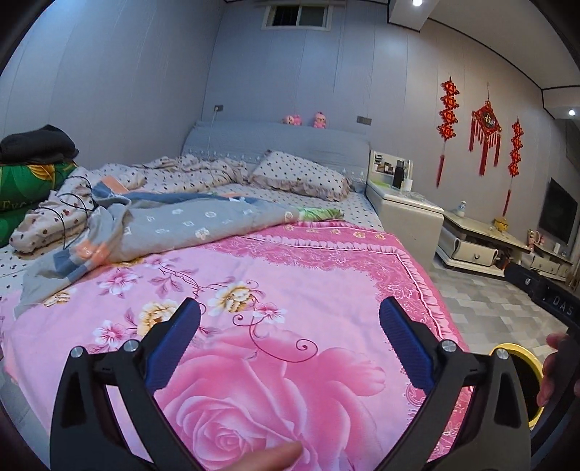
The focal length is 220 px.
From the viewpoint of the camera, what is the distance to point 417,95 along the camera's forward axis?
1823 mm

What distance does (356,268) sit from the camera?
22.22 inches

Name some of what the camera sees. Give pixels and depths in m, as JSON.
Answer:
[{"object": "pink floral quilt", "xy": [290, 326], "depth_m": 0.364}]

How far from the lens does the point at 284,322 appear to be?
370 mm

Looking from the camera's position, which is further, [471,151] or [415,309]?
[471,151]

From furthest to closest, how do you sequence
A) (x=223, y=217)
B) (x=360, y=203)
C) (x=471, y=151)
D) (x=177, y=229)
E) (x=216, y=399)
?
(x=471, y=151), (x=360, y=203), (x=223, y=217), (x=177, y=229), (x=216, y=399)

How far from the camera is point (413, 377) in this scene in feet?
0.215

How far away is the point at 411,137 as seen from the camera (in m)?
2.017

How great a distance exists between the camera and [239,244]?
65.3cm

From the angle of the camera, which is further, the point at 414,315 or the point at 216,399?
the point at 414,315

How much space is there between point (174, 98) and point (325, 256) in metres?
2.299

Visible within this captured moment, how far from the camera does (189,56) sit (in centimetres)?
168.2

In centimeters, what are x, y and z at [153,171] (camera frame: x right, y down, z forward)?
(-106.9, -49.9, 144.3)

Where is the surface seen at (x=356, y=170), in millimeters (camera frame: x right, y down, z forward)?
(607, -596, 1941)

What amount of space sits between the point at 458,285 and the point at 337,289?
1703mm

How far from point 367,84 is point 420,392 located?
2.602 m

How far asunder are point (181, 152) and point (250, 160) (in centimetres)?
89.7

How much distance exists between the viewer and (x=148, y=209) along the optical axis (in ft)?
2.323
